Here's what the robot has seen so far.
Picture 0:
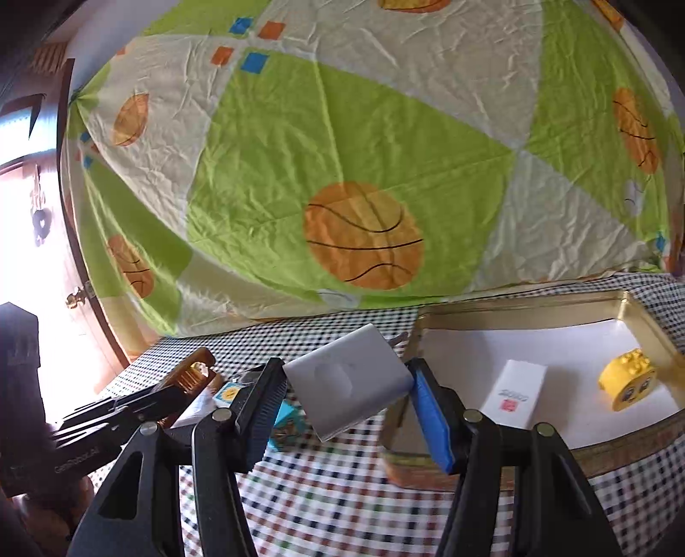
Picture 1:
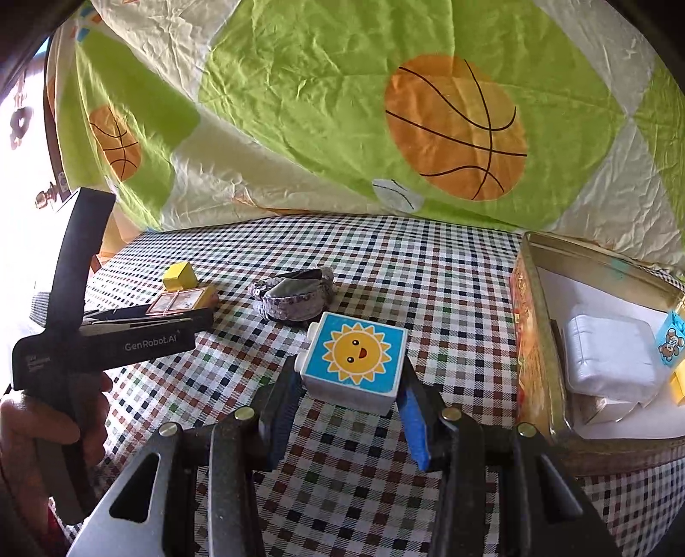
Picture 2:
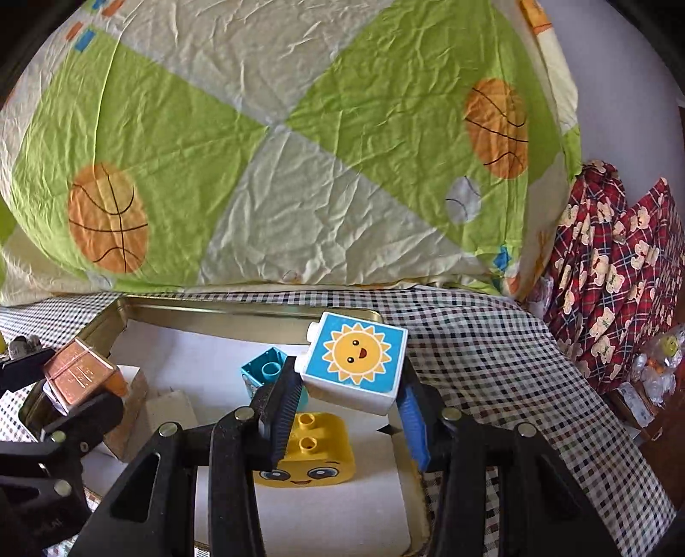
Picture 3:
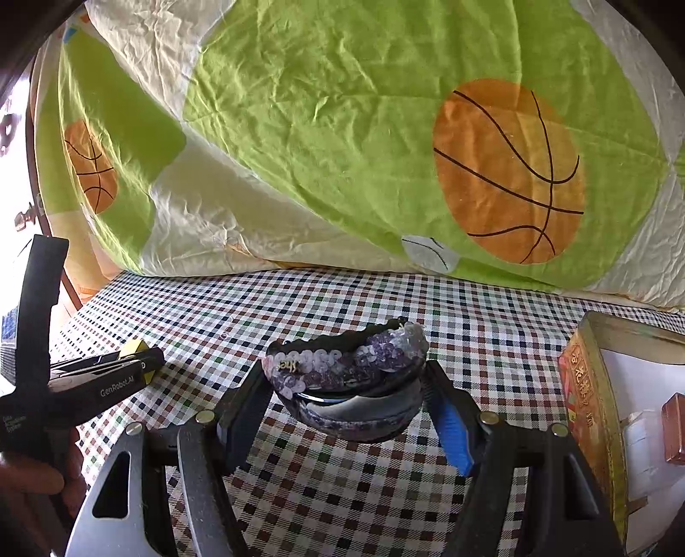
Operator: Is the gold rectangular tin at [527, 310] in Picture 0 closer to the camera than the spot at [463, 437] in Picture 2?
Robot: no
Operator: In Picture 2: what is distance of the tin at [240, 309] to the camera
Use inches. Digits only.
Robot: 9.1
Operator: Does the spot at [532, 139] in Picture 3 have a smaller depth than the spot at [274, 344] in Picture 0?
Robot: yes
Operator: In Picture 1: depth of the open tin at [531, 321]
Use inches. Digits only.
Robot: 5.6
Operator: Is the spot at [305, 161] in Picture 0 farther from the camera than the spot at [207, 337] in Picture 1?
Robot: yes
